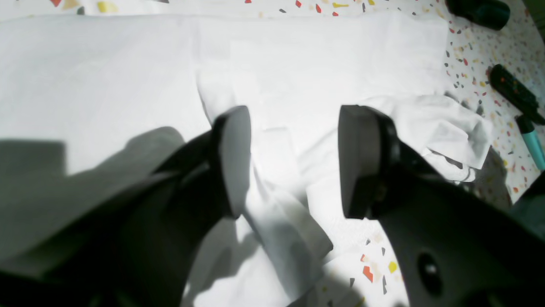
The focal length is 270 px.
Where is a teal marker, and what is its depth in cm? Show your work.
Pixel: (525, 125)
Edge pixels: (521, 116), (544, 169)
Apparent span = sqrt((544 - 521)^2 + (169 - 116)^2) = 58 px
True span: about 10.6 cm
Depth = focal length * true span / apparent span = 270 * 10.6 / 58 = 49.3 cm
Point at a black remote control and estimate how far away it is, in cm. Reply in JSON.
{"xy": [505, 84], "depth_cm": 48.7}
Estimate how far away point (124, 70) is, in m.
0.190
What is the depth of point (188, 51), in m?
0.216
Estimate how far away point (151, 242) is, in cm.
6.1
